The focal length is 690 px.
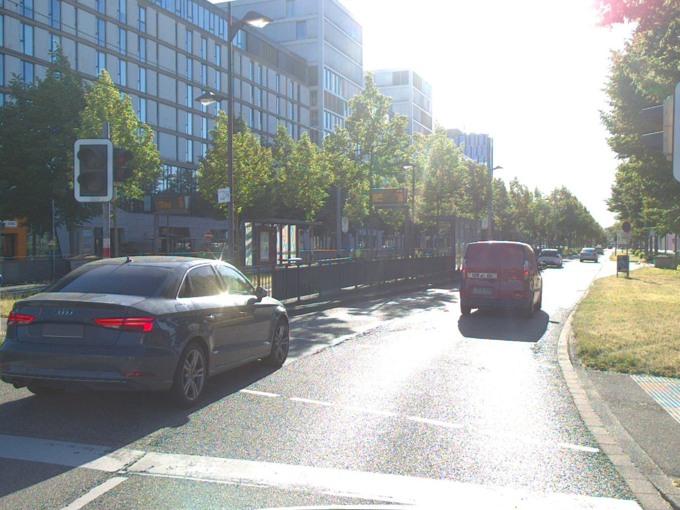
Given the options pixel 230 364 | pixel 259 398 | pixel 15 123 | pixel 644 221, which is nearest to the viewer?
pixel 259 398

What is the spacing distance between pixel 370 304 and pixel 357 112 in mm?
7935

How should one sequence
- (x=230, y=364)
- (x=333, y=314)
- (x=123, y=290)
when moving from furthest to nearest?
(x=333, y=314)
(x=230, y=364)
(x=123, y=290)

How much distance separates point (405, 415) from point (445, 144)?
28719 mm

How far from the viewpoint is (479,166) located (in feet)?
139

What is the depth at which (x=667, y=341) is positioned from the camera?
36.1ft

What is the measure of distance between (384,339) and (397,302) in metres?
7.75

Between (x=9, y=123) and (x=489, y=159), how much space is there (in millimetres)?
30855

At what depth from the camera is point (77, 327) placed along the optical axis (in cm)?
548

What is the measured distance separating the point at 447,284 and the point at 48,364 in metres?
25.7

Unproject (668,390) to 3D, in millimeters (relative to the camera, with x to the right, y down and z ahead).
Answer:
(3781, 1486, 7868)

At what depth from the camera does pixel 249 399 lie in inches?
277

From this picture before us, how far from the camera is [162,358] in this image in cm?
597

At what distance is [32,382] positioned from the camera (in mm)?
5417

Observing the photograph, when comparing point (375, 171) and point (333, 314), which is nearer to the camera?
point (333, 314)

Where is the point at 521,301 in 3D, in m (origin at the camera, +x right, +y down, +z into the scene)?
(4.15, 1.02, 15.70)

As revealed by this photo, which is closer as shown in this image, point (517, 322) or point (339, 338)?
point (339, 338)

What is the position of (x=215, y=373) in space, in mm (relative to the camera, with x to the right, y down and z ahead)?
(-1290, 1172, 7155)

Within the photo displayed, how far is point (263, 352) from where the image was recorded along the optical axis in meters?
8.66

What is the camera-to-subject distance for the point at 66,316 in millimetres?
5560

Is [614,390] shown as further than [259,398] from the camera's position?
Yes

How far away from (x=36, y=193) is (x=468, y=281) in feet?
108

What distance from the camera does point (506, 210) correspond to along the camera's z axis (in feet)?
173
